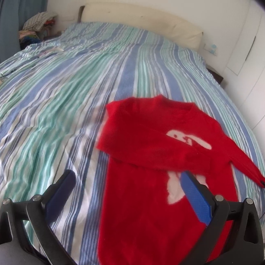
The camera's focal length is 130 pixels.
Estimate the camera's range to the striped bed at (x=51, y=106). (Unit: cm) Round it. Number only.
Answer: 28
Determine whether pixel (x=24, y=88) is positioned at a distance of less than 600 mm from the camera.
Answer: yes
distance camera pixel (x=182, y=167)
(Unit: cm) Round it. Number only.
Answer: 25
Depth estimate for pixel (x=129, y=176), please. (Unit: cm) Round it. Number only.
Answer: 22
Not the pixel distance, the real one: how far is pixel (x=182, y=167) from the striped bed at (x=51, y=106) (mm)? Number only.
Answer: 360
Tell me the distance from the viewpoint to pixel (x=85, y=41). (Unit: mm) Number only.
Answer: 835
